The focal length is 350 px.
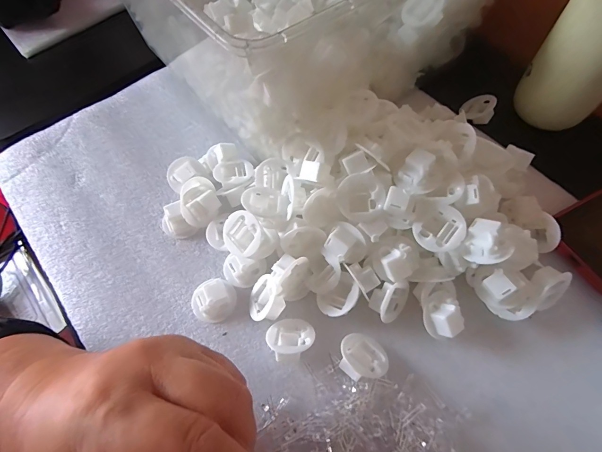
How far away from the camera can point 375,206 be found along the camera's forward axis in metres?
0.243

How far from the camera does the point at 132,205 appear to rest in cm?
30.8

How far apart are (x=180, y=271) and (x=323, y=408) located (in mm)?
147

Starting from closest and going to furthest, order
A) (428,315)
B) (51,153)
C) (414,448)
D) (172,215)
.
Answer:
(414,448) → (428,315) → (172,215) → (51,153)

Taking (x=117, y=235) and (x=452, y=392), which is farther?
(x=117, y=235)

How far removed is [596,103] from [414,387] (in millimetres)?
295

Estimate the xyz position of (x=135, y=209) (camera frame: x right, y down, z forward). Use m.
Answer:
(-0.144, -0.014, 0.306)

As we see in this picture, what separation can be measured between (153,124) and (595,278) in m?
0.400

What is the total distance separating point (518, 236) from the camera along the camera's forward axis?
0.798 ft

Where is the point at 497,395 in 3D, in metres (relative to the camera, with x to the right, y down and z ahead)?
(0.131, 0.112, 0.235)

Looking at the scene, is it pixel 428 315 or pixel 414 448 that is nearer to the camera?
pixel 414 448

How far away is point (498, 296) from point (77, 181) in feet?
1.163

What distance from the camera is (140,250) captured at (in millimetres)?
288

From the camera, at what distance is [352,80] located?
0.251 m

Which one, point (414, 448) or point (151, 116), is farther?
point (151, 116)

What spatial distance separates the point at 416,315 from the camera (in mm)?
258

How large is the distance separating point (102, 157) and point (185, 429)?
11.43 inches

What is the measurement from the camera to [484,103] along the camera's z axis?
0.343m

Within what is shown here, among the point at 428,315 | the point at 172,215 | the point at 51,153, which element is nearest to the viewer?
the point at 428,315

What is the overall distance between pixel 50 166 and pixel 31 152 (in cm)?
2.8

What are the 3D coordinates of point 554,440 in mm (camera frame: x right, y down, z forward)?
(163, 138, 227)

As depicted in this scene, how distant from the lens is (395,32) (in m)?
0.285

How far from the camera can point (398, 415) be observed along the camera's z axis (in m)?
0.226
